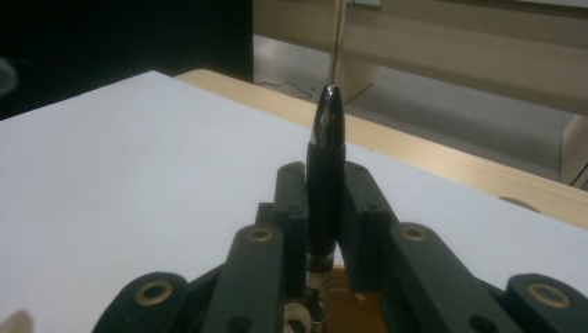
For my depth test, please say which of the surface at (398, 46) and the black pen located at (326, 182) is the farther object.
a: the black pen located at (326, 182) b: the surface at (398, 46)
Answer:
b
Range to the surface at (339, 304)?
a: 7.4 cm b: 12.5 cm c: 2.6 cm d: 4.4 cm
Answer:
b
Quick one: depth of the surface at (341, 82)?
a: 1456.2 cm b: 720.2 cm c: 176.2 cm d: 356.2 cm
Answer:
c
